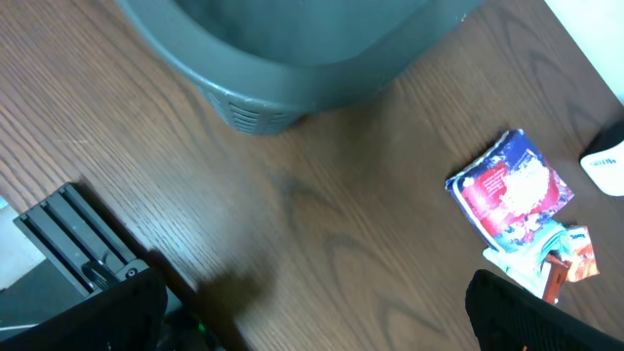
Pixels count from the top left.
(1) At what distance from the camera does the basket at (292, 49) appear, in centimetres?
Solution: approximately 40.8 cm
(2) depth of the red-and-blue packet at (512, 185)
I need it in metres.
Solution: approximately 0.408 m
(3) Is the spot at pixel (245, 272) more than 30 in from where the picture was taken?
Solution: no
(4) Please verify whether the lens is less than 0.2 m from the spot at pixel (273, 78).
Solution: yes
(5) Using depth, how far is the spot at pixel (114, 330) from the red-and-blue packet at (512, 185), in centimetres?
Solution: approximately 45.2 cm
